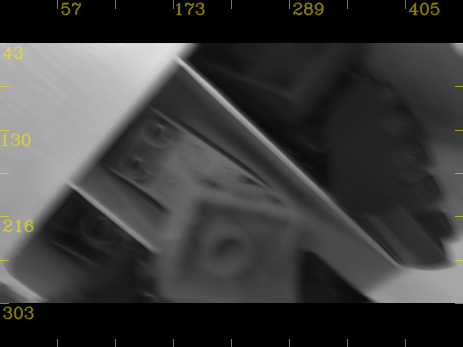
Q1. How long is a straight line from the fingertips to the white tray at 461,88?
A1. 0.084 m.

